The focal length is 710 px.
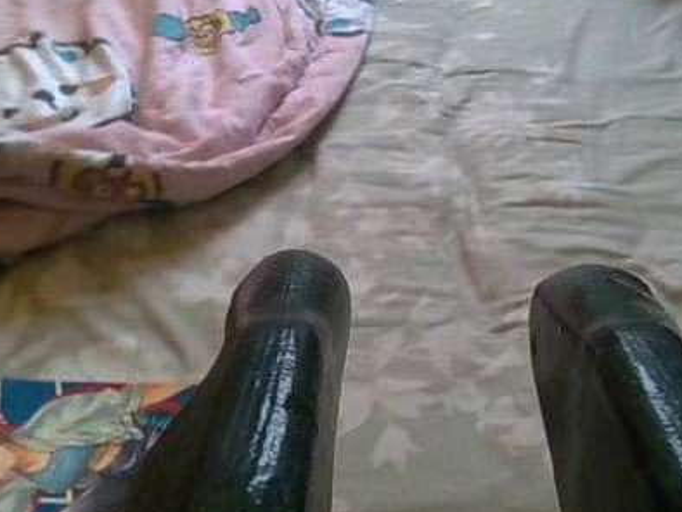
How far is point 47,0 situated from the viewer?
2.505ft

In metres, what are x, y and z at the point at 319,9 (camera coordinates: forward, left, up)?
(0.773, 0.023, 0.272)

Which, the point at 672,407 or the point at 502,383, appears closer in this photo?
the point at 672,407

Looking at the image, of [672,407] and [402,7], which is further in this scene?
[402,7]

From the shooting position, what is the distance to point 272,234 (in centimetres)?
55.4

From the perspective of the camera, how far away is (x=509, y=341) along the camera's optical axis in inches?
19.05

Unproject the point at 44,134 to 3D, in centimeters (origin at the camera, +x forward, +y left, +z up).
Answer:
(49.6, 20.4, 8.4)

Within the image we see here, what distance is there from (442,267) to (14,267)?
313mm

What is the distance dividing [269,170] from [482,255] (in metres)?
0.197

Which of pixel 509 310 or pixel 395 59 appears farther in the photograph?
pixel 395 59

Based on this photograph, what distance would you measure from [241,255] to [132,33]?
313 millimetres

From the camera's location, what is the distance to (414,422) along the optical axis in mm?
437

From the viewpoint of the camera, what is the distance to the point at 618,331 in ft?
0.243

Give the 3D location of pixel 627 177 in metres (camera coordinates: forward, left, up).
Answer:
(0.612, -0.259, 0.071)

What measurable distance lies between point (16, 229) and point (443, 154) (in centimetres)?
35.2

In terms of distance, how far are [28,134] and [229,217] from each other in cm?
15.4

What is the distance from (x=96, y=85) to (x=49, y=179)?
7.05 inches

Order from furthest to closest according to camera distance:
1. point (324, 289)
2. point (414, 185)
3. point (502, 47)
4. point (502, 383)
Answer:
point (502, 47)
point (414, 185)
point (502, 383)
point (324, 289)

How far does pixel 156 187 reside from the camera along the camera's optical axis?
0.528m

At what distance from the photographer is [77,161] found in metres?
0.491

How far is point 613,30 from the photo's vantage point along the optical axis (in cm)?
78.9

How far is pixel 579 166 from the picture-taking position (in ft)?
2.043

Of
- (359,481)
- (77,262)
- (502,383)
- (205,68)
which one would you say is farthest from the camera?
(205,68)
